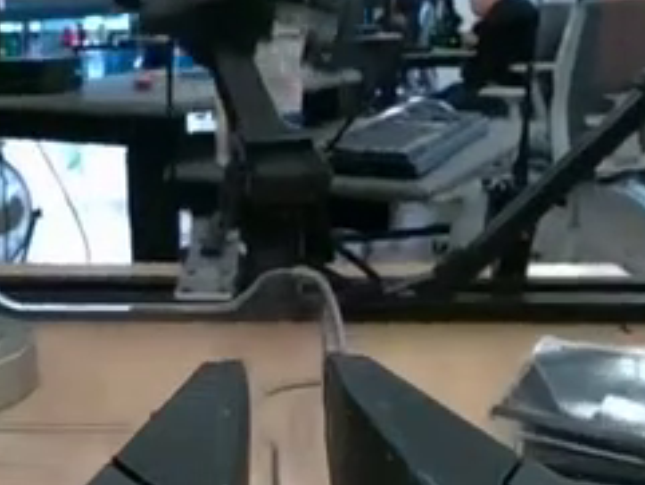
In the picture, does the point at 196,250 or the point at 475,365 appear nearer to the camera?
the point at 475,365

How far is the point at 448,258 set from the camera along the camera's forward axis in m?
0.75

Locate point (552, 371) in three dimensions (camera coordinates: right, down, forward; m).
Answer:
(0.142, 0.081, 0.571)

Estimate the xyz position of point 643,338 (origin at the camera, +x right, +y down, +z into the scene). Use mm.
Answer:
(249, 76, 726)

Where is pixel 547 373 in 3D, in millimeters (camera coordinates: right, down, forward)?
(137, 82, 566)

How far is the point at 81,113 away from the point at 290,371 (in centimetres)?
67.7

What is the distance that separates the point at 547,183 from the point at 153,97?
0.64 metres

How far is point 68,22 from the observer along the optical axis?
4.482 ft

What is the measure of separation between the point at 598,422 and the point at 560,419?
2.0cm

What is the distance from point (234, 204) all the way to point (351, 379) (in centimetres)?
66.6

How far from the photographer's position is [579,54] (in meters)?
2.66

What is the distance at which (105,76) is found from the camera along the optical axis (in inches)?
54.82

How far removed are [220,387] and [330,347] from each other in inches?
23.62

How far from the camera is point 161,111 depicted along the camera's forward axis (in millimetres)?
1136

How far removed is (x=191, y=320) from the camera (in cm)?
73.7

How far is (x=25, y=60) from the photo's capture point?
1262 mm

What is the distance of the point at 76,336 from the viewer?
0.69 m

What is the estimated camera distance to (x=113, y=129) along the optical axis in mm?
1175

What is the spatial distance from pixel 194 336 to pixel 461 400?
22.2 centimetres
